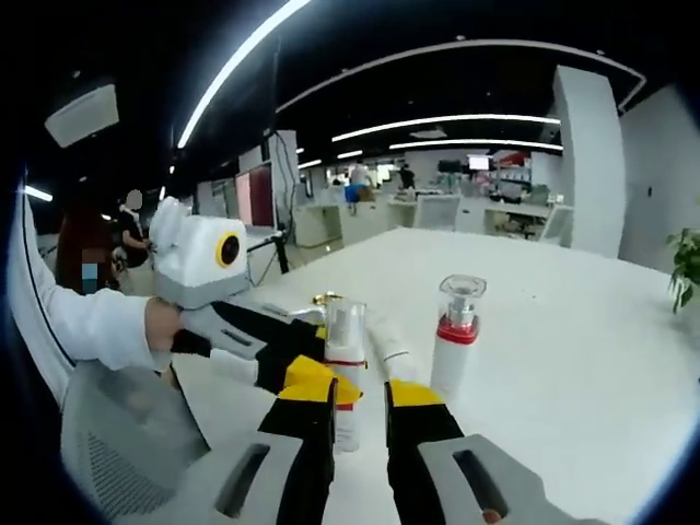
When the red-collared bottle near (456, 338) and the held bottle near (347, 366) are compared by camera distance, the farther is the red-collared bottle.
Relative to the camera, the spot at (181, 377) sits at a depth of 29.3 cm.
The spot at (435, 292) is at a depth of 52.6 cm.
